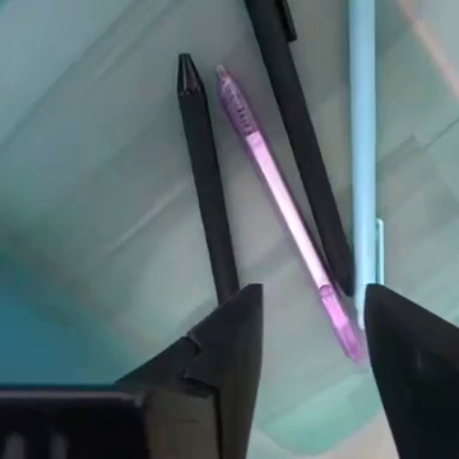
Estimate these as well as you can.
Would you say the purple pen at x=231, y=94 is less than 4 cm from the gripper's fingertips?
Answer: no
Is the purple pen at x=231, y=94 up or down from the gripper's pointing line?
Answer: up
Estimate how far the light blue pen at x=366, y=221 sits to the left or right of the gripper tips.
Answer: 0.023 m right
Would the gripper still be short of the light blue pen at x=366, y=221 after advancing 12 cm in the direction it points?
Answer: no
